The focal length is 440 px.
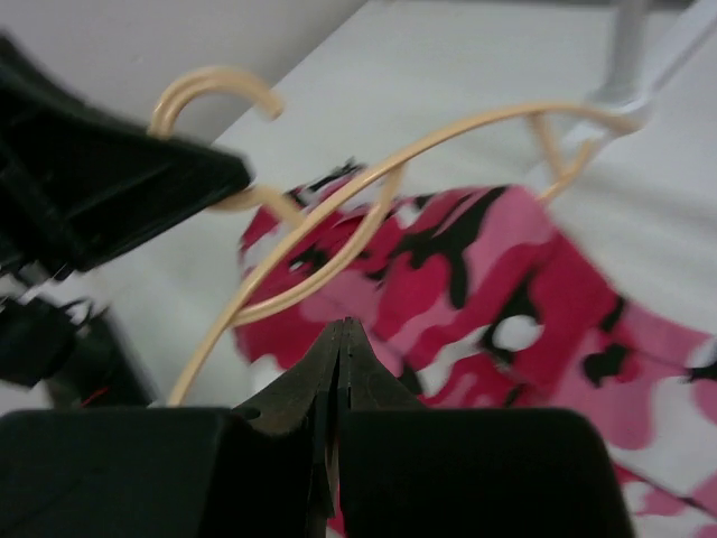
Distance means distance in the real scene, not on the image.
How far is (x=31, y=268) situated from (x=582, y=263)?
324 mm

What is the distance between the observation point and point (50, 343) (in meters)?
0.441

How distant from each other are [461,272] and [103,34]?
64.7cm

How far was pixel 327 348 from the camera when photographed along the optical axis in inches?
4.50

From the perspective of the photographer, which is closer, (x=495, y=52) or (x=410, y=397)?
(x=410, y=397)

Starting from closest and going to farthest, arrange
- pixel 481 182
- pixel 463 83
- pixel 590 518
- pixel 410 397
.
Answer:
1. pixel 590 518
2. pixel 410 397
3. pixel 481 182
4. pixel 463 83

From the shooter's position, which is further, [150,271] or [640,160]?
[150,271]

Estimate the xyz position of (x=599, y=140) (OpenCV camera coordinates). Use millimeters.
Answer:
(227, -125, 416)

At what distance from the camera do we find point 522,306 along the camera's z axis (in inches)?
12.58

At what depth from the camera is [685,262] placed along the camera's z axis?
34.0 cm

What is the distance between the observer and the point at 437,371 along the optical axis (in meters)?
0.327

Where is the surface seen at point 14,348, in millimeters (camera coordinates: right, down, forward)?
(-327, 72, 413)

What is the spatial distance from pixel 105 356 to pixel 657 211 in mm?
585

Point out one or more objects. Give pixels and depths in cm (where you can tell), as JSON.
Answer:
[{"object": "hanger", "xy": [446, 131]}, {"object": "fabric", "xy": [538, 291], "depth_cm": 31.7}]

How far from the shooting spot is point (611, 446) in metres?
0.268

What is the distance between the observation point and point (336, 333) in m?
0.130

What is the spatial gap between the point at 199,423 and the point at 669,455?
1.029ft

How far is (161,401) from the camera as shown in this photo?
0.470 m
